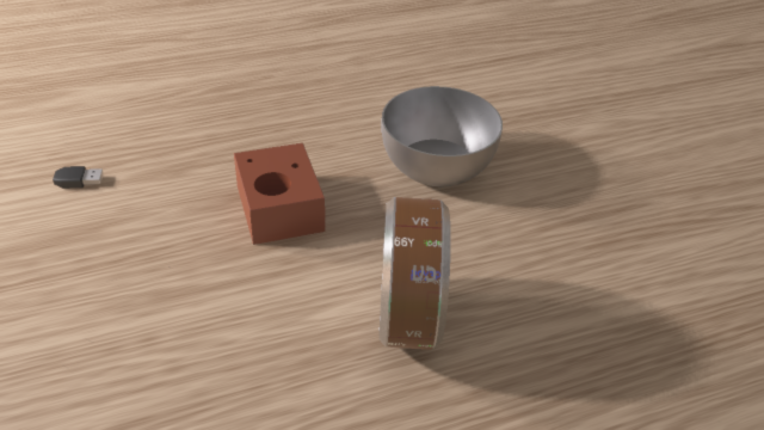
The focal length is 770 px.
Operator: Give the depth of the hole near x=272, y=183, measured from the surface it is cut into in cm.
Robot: 1.7
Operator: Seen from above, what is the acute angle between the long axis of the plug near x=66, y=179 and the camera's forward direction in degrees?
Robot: 83
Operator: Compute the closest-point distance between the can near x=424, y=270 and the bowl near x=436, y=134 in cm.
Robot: 6.7
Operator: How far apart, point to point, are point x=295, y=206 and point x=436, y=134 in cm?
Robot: 15.1
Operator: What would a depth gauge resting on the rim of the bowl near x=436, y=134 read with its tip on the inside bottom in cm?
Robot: 3.9
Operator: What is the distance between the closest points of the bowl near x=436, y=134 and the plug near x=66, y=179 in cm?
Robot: 20.3
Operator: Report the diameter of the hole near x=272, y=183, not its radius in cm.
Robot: 2.5
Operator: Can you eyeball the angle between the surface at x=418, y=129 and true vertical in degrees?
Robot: 37
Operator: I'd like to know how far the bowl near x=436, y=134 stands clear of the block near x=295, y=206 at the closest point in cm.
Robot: 5.6
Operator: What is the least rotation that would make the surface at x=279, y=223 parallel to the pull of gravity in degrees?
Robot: 0
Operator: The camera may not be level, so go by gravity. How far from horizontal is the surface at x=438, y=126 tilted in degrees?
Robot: 55
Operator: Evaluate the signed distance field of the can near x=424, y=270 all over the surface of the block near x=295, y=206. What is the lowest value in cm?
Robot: 5.5
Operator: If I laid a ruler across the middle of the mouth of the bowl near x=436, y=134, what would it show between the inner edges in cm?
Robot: 8.4
